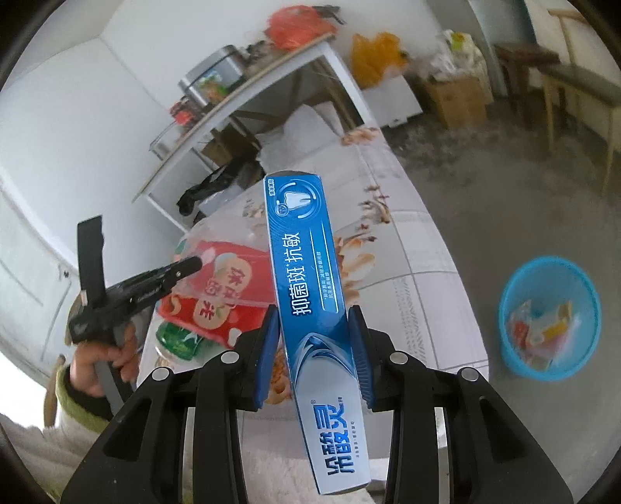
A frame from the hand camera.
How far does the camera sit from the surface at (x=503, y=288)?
51.9 cm
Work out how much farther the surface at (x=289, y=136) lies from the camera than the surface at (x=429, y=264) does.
101.1 cm
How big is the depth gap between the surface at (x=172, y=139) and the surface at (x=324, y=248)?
93.6 cm
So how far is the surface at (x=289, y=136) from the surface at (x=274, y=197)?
127.4 cm
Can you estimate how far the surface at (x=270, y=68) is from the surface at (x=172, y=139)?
86.7 cm
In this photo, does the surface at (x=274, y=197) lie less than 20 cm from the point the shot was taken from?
yes
